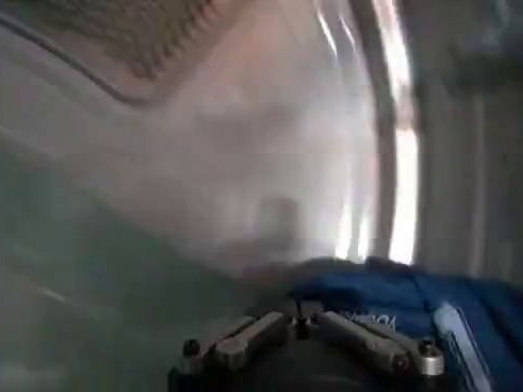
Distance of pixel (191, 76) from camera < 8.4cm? no
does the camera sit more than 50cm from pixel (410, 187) no
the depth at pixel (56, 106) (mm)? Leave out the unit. 190
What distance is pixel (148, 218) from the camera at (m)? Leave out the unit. 0.20
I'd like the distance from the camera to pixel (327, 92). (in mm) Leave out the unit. 223
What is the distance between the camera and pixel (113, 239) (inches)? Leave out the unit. 8
